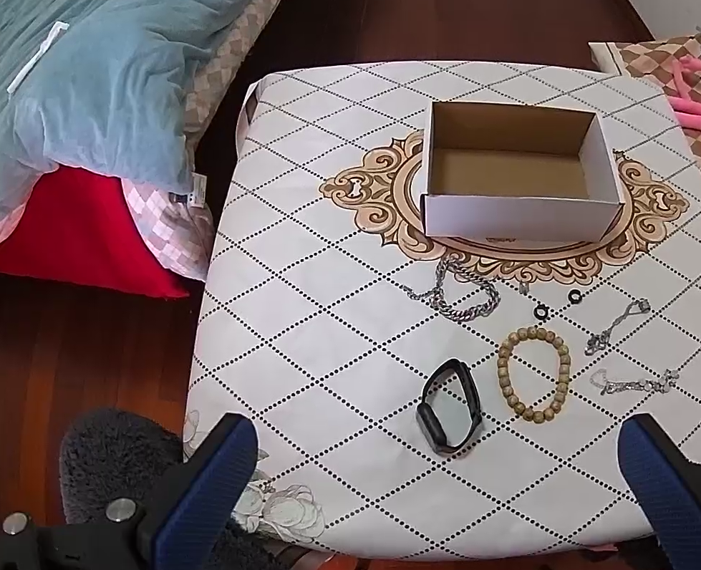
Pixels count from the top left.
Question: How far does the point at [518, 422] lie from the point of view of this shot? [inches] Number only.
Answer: 13.2

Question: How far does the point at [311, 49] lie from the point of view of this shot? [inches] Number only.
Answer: 51.0

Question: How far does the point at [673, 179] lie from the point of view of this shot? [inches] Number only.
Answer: 15.8

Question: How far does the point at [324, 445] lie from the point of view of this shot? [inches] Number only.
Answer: 14.0

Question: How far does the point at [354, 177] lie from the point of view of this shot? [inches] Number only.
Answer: 18.4

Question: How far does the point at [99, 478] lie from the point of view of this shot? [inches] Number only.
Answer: 11.7

